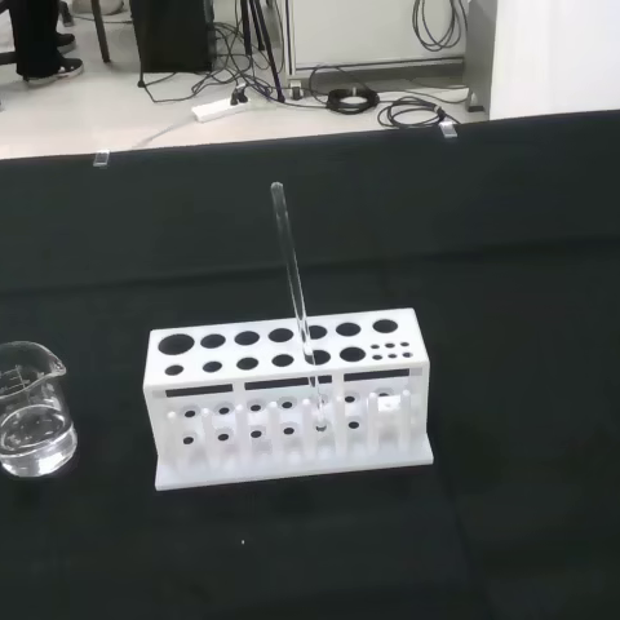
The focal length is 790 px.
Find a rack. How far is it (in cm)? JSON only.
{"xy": [164, 433], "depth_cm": 64.4}
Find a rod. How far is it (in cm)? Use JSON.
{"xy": [293, 277], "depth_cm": 58.6}
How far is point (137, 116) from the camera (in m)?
3.00
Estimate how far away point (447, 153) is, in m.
1.10
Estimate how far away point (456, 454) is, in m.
0.67
